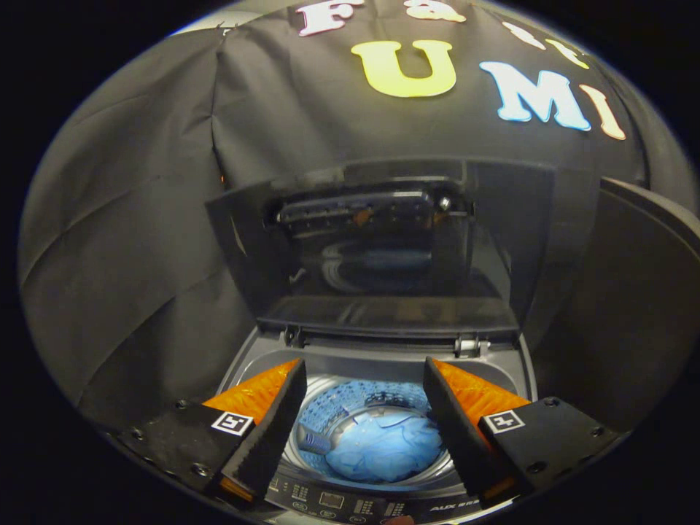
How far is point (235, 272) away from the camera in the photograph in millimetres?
288

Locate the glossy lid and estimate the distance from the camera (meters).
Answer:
(377, 248), 0.220 meters

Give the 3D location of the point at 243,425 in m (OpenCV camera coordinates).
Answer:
(-0.042, 0.069, 0.062)

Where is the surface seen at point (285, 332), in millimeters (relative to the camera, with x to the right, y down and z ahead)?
(-88, 105, 298)

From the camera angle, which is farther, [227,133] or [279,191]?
[227,133]

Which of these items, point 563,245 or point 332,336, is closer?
point 332,336

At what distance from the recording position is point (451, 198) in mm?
174

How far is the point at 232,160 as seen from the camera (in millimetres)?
594

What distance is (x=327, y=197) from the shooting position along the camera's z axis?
201 millimetres

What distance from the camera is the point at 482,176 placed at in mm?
157

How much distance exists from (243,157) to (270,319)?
57.0 cm

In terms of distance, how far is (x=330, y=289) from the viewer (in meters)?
0.264

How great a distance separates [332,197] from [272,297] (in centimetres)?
17.2

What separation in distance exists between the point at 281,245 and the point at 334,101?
24.26 inches

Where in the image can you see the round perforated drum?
(340, 399)

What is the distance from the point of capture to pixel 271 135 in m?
0.589

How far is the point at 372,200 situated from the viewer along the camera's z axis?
191 mm

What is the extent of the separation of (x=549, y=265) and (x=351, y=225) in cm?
85.5

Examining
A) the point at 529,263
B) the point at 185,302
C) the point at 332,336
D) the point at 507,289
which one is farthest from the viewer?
the point at 185,302
